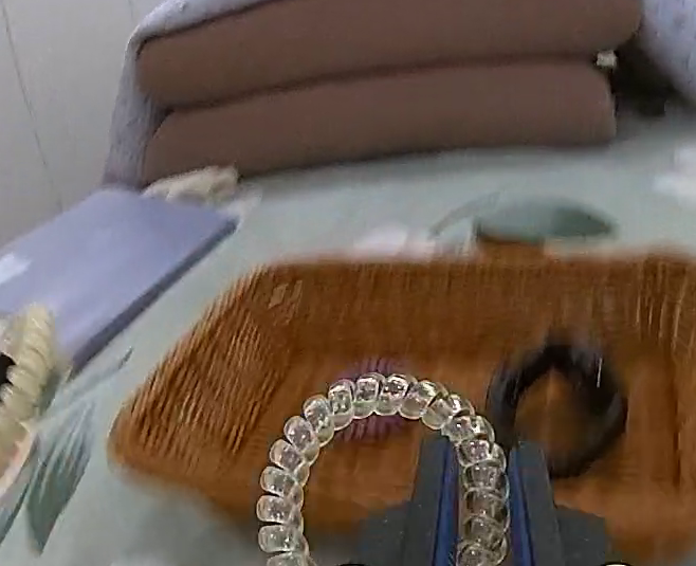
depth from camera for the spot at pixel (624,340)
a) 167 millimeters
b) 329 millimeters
b)
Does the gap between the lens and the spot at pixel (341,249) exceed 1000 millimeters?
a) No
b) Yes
a)
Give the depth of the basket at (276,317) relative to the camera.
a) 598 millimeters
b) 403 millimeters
b)
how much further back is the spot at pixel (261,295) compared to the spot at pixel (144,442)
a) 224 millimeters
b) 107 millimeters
b)
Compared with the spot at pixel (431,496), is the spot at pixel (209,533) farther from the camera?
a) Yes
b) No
a)
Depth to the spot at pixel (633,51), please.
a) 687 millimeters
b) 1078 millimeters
a)
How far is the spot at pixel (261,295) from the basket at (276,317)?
17 millimeters.
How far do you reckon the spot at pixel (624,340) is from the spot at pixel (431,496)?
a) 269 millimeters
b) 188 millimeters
a)
